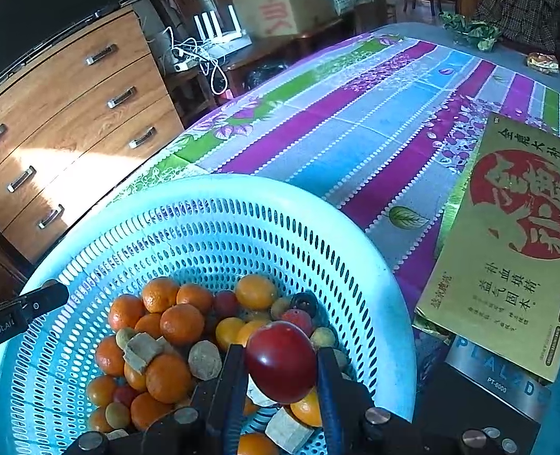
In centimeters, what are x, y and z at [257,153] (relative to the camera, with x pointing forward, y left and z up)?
(49.9, 3.5, 11.7)

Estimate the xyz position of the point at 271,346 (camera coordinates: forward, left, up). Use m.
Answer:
(0.107, 0.003, -0.041)

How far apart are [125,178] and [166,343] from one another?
99.5 centimetres

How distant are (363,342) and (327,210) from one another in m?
0.100

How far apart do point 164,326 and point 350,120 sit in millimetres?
436

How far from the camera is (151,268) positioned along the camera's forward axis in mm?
333

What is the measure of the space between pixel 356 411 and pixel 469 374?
5.32 inches

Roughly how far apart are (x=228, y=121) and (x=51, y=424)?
0.555 metres

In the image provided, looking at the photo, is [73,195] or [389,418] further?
[73,195]

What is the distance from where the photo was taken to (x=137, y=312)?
29.7cm

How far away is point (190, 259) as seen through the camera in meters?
0.338

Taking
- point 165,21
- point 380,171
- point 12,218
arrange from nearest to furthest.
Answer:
point 380,171
point 12,218
point 165,21

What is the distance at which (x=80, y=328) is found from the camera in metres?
0.286

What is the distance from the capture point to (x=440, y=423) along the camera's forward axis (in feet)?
0.472

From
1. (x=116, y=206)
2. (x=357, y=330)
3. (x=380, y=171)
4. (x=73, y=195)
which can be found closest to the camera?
(x=357, y=330)

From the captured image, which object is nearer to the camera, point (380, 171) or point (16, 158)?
point (380, 171)

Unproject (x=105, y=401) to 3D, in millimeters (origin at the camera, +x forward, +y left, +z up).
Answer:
(240, 169, -159)

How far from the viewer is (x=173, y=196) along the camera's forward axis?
0.303 m

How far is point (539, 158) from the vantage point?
0.741ft

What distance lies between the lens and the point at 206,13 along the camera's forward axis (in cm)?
122.3

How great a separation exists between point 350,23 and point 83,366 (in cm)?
202.8

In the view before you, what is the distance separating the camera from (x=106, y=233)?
0.297m

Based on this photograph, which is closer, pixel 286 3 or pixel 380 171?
pixel 380 171
